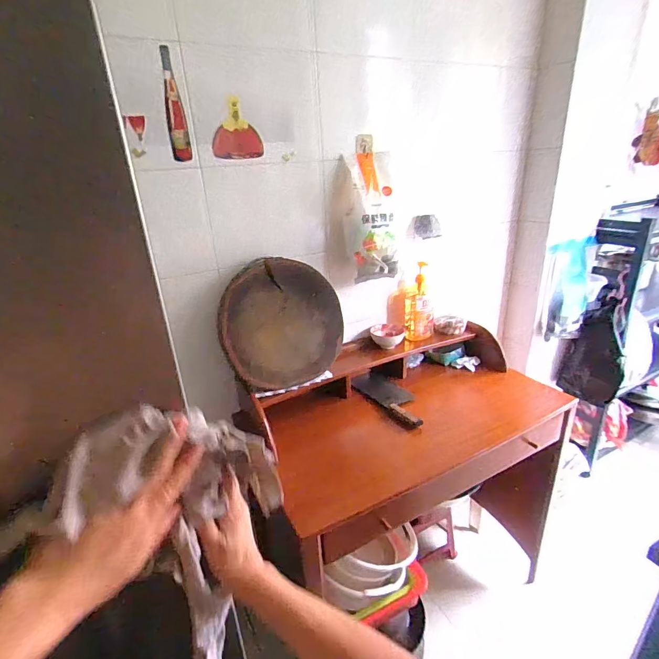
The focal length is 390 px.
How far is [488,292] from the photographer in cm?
170.9

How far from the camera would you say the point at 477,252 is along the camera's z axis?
5.743ft

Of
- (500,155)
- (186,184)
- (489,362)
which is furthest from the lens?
(500,155)

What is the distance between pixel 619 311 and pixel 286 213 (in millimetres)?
1359

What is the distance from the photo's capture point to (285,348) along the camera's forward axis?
1071 millimetres

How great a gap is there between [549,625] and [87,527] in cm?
179.5

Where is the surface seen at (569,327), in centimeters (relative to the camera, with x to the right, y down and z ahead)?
(93.9, -0.7, 153.3)

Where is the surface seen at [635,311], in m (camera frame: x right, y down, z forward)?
(1.279, -0.073, 1.638)

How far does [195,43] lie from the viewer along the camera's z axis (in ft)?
2.816

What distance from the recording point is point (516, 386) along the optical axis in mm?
1240

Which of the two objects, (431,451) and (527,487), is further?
(527,487)

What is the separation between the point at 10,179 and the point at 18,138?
0.052 metres

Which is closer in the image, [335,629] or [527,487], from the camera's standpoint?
[335,629]

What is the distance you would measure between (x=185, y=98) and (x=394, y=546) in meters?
1.257

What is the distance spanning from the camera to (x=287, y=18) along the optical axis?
911mm

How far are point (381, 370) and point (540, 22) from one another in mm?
1321

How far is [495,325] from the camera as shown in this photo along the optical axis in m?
1.689

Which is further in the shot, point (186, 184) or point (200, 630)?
point (186, 184)

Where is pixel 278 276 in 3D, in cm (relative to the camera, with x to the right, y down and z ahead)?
(-13.4, -13.8, 102.8)

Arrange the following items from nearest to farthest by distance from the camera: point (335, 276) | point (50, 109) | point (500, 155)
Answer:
point (50, 109), point (335, 276), point (500, 155)

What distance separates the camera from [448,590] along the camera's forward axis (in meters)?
1.522

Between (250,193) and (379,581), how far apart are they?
1.035m

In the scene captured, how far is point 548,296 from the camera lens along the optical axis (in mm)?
1474
